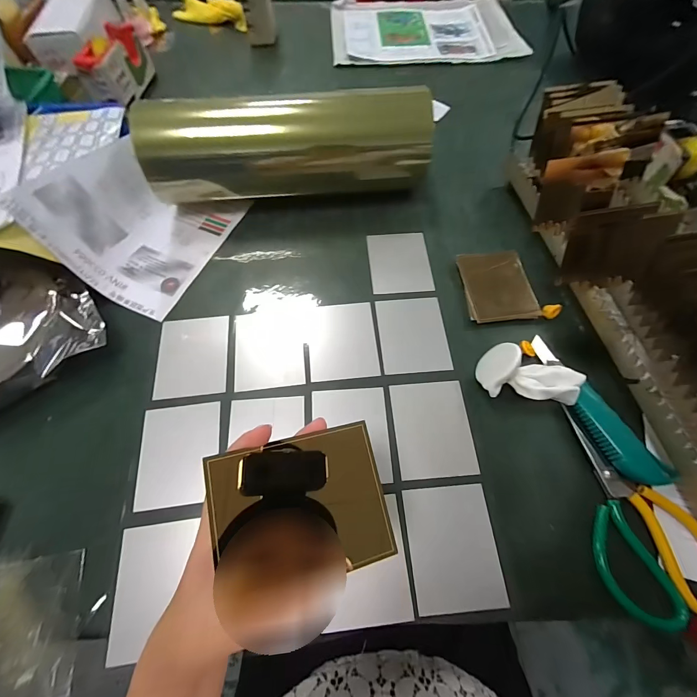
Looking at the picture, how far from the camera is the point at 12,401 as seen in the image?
353 millimetres

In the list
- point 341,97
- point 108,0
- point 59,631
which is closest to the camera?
point 59,631

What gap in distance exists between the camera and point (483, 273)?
1.379 ft

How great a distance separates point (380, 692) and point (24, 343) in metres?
0.504

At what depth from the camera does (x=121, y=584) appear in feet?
0.961

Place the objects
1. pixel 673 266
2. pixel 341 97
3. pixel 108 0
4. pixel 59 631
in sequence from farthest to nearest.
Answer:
1. pixel 108 0
2. pixel 341 97
3. pixel 673 266
4. pixel 59 631

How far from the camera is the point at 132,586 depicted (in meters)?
0.299

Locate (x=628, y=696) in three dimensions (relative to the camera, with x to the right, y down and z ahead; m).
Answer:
(0.675, 0.839, 0.787)

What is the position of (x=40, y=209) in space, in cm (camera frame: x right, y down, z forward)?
(-34.2, -15.5, 36.2)

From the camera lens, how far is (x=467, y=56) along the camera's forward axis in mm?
647

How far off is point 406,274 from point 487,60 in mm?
541

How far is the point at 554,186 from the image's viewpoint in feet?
1.591

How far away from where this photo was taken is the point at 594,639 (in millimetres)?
838

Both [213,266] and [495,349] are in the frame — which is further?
[213,266]

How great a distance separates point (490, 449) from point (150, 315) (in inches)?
16.68

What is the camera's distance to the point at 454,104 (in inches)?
22.60

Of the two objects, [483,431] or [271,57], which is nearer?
[483,431]

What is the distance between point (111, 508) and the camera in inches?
12.29

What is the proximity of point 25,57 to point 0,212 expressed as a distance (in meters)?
0.515

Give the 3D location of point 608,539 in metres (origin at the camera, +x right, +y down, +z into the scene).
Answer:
(0.245, 0.179, 0.307)

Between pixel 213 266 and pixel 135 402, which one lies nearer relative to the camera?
pixel 135 402

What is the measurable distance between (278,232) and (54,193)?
25.5 centimetres

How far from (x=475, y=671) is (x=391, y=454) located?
10.87 inches
